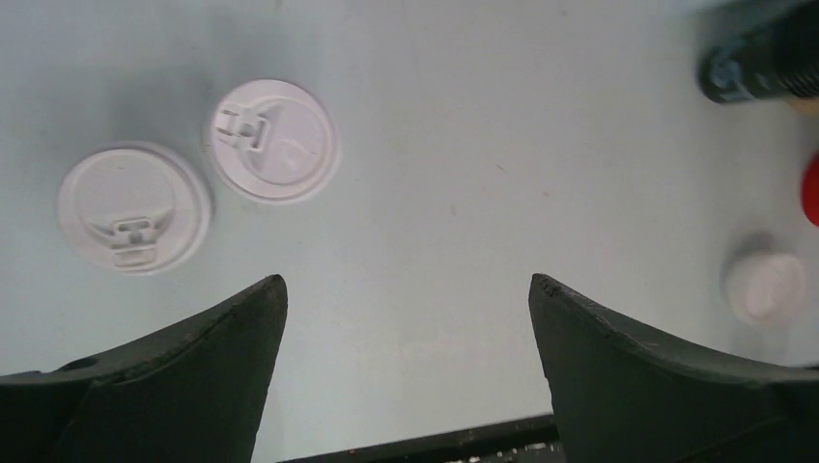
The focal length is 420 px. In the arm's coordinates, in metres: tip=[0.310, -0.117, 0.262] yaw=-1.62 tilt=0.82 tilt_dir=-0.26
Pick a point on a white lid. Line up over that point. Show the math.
White lid: at (134, 206)
Where the gripper would land: (352, 230)
Error right in the image: about -0.148 m
Error up in the image: about 0.026 m
Image right, in the arm's axes = (cos(yaw), sin(yaw)) = (cos(-1.62), sin(-1.62)) = (-0.049, -0.999)
Image up, in the arm's axes = (-sin(yaw), cos(yaw)) = (0.999, -0.049)
Move = error right * image right + error up * image up = -0.148 * (-0.049, -0.999) + 0.026 * (0.999, -0.049) = (0.033, 0.147) m
Goal = tip + move = (0.310, -0.117) + (0.033, 0.147) = (0.343, 0.030) m
Distance to move = sqrt(0.033^2 + 0.147^2) = 0.151 m
Already lined up (within 0.02 m)? 0.151 >= 0.02, so no
